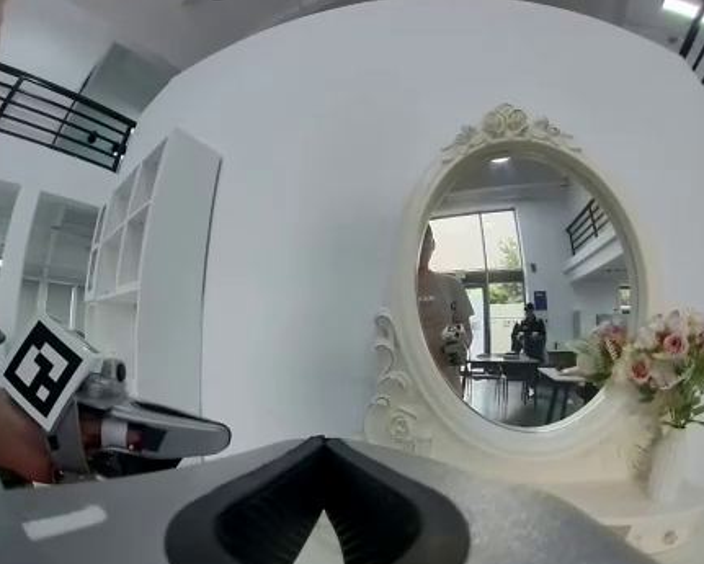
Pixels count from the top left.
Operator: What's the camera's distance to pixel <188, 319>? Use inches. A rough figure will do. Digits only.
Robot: 31
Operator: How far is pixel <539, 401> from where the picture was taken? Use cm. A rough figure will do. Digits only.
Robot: 39
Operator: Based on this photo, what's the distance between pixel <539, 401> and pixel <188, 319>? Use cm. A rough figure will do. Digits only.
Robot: 104
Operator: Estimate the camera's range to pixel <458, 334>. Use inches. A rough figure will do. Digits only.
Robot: 19
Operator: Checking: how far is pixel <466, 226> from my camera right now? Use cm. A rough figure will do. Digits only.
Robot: 51
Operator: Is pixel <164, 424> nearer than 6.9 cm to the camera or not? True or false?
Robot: False
